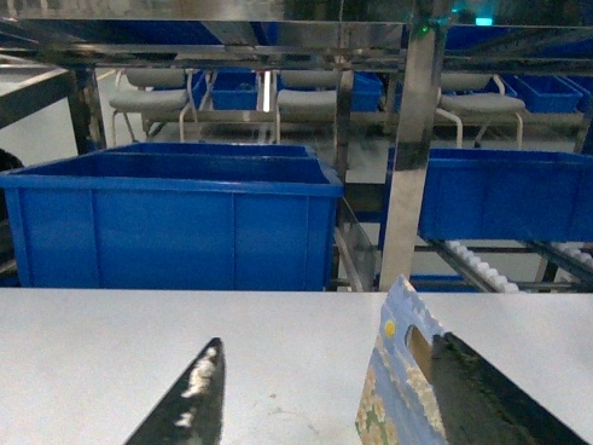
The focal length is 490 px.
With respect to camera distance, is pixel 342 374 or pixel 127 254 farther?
pixel 127 254

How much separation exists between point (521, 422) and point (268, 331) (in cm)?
47.3

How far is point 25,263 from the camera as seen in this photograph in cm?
66.3

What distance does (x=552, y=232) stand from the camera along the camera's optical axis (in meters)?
1.038

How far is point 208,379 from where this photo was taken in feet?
0.265

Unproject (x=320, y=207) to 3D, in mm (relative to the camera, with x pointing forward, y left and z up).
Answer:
(642, -31, 20)

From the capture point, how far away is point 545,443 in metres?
0.068

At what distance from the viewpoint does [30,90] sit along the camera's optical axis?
1030 mm

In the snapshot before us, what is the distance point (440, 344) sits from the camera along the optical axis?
0.098 metres

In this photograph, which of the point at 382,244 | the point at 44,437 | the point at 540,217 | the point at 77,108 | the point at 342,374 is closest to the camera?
the point at 44,437

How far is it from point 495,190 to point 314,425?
29.65 inches

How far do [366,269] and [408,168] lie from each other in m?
0.296

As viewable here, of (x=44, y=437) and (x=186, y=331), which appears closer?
(x=44, y=437)

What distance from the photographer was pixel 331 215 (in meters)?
0.650

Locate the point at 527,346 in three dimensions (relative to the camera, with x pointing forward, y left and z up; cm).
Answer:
(51.7, -24.8, -13.3)

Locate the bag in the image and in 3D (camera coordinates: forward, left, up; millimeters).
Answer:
(397, 422), at (330, -70, -139)

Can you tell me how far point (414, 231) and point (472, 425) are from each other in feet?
1.652

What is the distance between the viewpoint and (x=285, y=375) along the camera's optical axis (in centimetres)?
46.8
